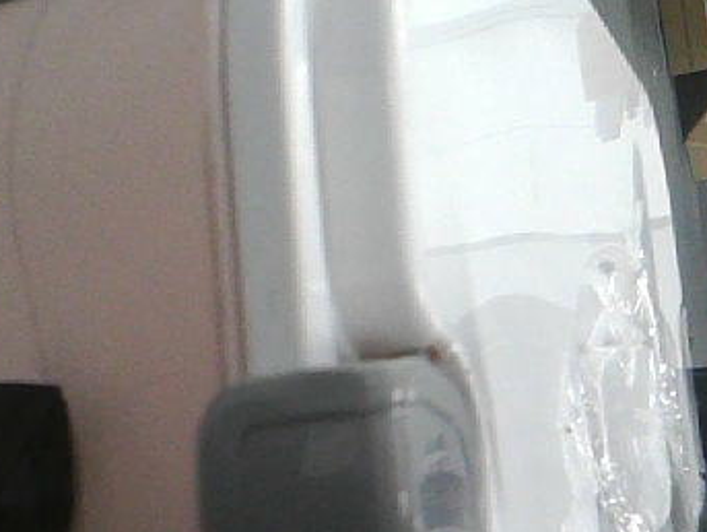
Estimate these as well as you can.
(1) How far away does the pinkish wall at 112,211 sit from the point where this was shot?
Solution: The range from the camera to the pinkish wall at 112,211 is 118 mm.
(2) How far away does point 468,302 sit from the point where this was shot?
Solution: The range from the camera to point 468,302 is 118 mm.
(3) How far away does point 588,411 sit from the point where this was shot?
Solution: The range from the camera to point 588,411 is 162 mm.
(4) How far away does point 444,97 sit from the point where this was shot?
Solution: The range from the camera to point 444,97 is 126 mm.
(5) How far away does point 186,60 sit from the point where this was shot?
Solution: The range from the camera to point 186,60 is 112 mm.
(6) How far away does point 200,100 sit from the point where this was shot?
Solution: The range from the camera to point 200,100 is 110 mm.
